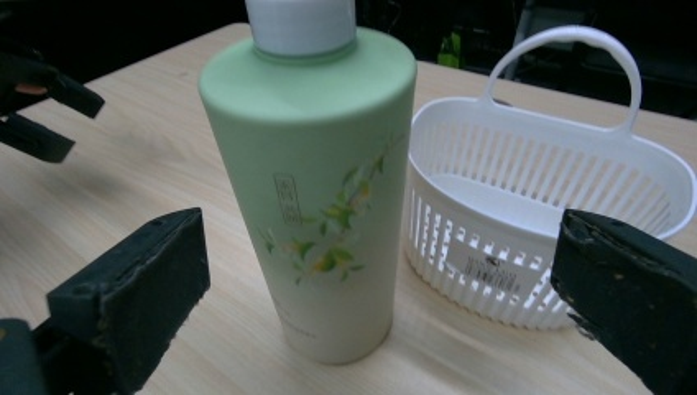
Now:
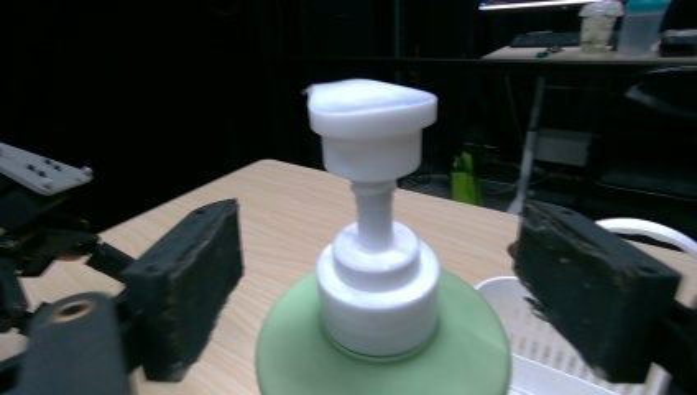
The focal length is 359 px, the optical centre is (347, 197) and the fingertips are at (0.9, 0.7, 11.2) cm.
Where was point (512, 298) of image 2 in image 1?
[462, 120]
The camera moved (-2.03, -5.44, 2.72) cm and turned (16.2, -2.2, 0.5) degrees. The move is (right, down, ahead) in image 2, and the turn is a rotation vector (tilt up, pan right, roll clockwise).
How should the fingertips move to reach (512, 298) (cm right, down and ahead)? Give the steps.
In image 1: (462, 120)
Lens distortion: small
Without the rotation = (462, 120) rotated by (-16.2, 2.2, -0.5) degrees = (475, 221)
Disparity in y = 221 - 298 = -77 px
Pixels from centre = 221 - 197 = 24 px
Depth = (focal length * move down - pixels from centre * move ahead) / disparity = (359 * (-5.44) - 24 * 2.72) / (-77) = (-1952.96 - 65.28) / (-77) = -2018.24 / (-77) = 26.2 cm
Right of the camera = (x - centre x) * depth / focal length = (512 - 347) * 26.2 / 359 = 12.0 cm
Down from the camera = (y - centre y) * depth / focal length = (298 - 197) * 26.2 / 359 = 7.4 cm
From the fingertips = (right, down, depth) - fingertips = (12.0, 7.4, 26.2) - (0.9, 0.7, 11.2) = (11.1, 6.7, 15.0) cm
Between the fingers? no
